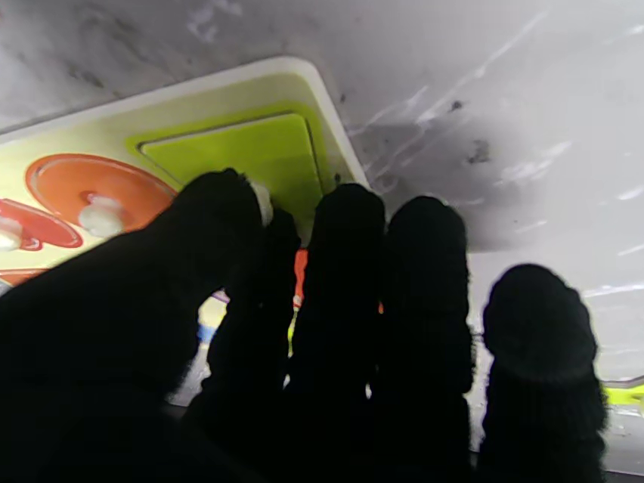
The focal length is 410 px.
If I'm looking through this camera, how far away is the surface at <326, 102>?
It's roughly 90 millimeters from the lens.

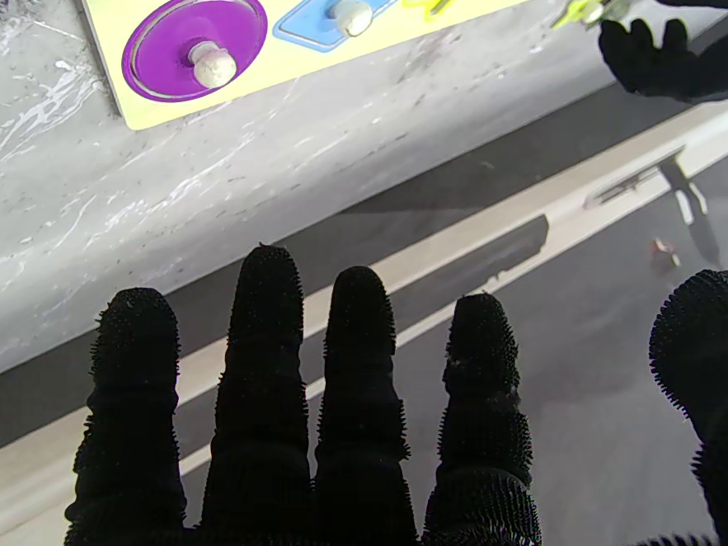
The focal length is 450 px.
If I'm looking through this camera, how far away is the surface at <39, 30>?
It's roughly 113 millimeters from the lens.

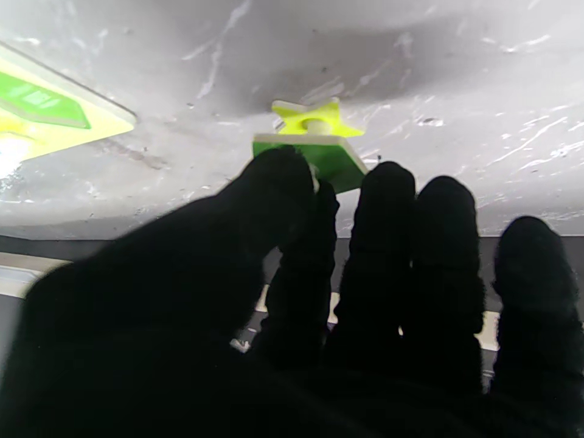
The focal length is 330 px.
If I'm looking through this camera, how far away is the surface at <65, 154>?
It's roughly 254 millimeters from the lens.

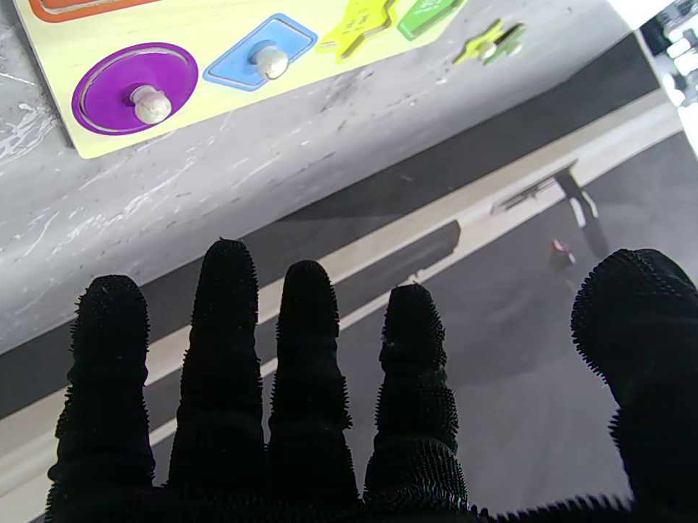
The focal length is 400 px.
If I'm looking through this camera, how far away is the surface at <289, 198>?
It's roughly 469 millimeters from the lens.

